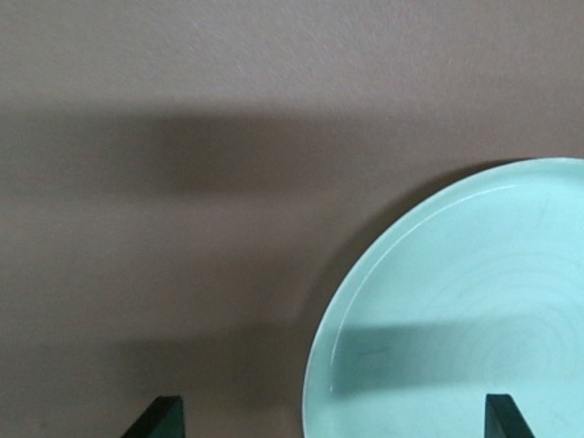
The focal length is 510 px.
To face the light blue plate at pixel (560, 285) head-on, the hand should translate 0.092 m to the right and 0.027 m up.
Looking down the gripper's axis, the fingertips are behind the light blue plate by 0.054 m.
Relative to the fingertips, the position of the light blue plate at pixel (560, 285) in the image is higher.
